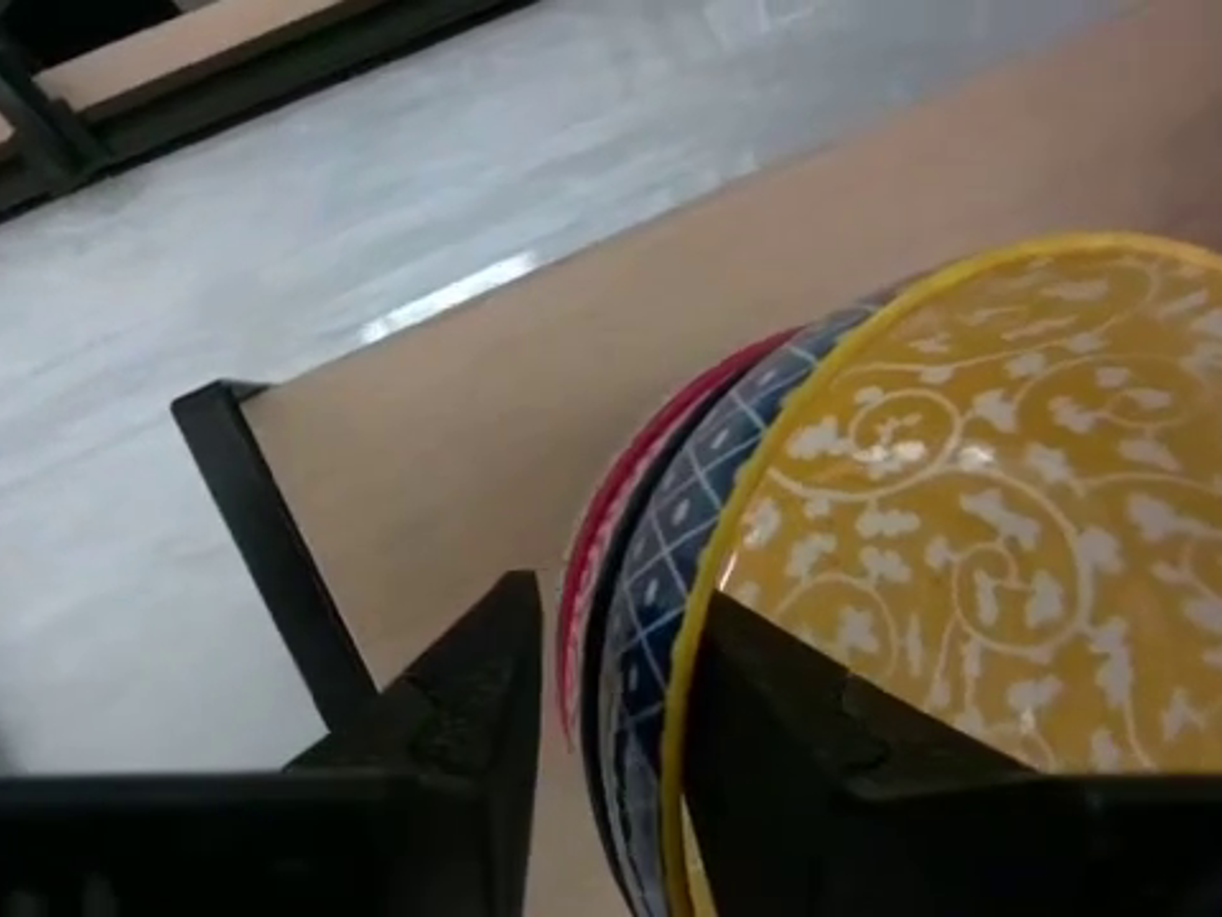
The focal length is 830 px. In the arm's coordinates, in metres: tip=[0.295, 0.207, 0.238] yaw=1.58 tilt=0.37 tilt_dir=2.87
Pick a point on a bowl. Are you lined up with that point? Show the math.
Bowl: pixel (1022, 526)
Going straight down, the gripper lands at: (600, 610)
Gap right in the image ≈ 0.072 m
Gap up in the image ≈ 0.009 m
Image right, in the arm's axes = (cos(yaw), sin(yaw)) = (cos(1.58), sin(1.58)) = (-0.009, 1.000)
Image up, in the arm's axes = (-sin(yaw), cos(yaw)) = (-1.000, -0.009)
Move = gap right · image right + gap up · image up = 0.072 · (-0.009, 1.000) + 0.009 · (-1.000, -0.009) = (-0.010, 0.072) m
New position = tip + move = (0.295, 0.207) + (-0.010, 0.072) = (0.285, 0.279) m
Length of the move = √((-0.010)² + 0.072²) = 0.073 m
Lined up (within 0.02 m)? 0.073 ≥ 0.02, so no
